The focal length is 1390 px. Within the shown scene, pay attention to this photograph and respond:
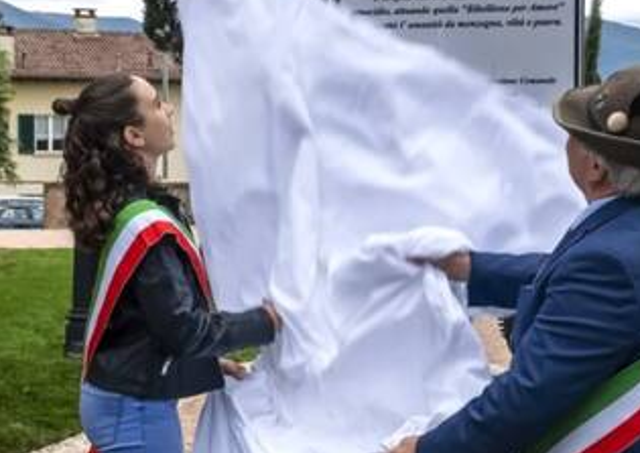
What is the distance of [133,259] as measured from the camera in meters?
3.17

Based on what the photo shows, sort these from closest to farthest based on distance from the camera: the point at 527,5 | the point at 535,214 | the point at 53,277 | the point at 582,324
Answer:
the point at 582,324 → the point at 535,214 → the point at 527,5 → the point at 53,277

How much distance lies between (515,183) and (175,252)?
0.81m

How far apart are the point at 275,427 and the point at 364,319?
31 centimetres

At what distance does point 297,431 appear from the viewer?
2838 millimetres

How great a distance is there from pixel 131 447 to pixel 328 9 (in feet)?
3.93

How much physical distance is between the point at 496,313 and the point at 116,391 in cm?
94

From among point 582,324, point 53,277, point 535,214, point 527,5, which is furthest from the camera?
point 53,277

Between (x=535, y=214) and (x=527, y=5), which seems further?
(x=527, y=5)

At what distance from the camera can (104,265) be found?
10.6 feet

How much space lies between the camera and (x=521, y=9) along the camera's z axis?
3.71m

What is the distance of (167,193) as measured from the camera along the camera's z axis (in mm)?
3333

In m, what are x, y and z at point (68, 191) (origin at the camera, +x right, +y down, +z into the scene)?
(-0.59, -0.08, 3.26)

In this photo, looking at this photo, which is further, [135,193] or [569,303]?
[135,193]

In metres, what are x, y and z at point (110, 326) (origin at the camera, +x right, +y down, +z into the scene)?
(-0.49, 0.23, 3.27)

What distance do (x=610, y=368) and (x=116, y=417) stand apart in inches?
52.0

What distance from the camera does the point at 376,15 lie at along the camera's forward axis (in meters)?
3.83

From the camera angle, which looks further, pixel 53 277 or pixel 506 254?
pixel 53 277

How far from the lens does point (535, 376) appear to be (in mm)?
2492

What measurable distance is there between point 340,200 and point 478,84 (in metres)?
0.39

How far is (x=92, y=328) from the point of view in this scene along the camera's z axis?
3301 mm

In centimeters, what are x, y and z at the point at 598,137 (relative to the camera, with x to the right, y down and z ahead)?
(51, -16, 255)

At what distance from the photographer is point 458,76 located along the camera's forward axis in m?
2.88
